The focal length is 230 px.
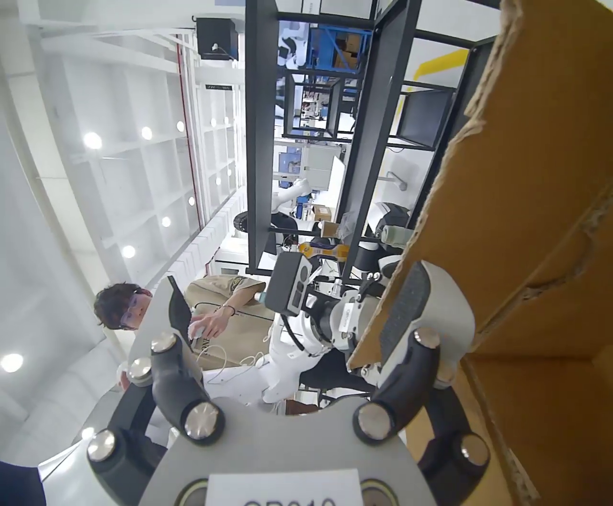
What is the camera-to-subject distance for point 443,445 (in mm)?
67

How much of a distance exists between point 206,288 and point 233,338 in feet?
0.863

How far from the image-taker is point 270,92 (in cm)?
67.9

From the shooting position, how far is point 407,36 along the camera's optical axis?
0.464 m

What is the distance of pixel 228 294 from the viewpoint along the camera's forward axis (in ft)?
3.101

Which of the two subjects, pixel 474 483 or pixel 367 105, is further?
pixel 367 105

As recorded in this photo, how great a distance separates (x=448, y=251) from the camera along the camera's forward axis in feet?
0.365

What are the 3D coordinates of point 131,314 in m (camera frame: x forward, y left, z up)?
(0.873, 0.638, -0.242)

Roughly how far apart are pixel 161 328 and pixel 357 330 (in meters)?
0.202

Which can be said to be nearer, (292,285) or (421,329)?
(421,329)

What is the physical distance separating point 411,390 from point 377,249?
1.346m

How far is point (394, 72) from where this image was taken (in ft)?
1.661

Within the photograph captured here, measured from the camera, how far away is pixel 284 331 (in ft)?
1.296

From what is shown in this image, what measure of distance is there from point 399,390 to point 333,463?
25 millimetres

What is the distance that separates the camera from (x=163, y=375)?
7.0 centimetres

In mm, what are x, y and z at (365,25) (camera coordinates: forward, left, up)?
(671, -209, 705)

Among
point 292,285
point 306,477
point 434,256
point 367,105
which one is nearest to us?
point 306,477

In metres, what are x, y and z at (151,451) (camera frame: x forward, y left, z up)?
(0.066, 0.044, -0.060)

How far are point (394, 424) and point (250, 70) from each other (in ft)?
2.196

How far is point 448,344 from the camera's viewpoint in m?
0.075

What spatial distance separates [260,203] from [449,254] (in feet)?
2.193

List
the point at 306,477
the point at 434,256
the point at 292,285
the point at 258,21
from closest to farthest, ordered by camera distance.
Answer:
1. the point at 306,477
2. the point at 434,256
3. the point at 292,285
4. the point at 258,21
